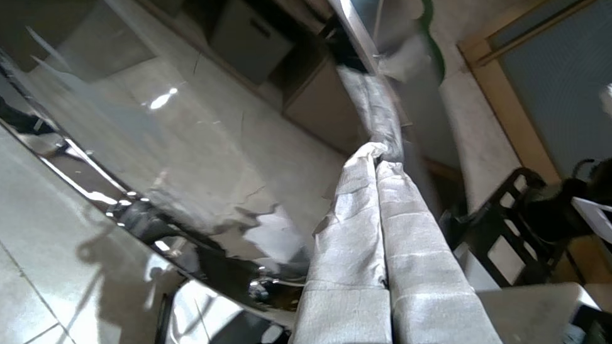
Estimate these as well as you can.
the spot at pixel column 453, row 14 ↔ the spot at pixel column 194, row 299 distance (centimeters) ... 144.6
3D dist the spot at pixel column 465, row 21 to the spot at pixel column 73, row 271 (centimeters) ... 154.8
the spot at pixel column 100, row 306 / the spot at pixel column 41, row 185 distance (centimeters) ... 26.3
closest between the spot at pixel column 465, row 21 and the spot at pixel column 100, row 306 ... spot at pixel column 100, row 306
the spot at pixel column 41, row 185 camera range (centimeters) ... 82.9
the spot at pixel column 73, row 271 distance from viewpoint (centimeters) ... 80.5
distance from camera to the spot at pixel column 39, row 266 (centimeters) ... 78.7
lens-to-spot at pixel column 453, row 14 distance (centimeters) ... 157.1
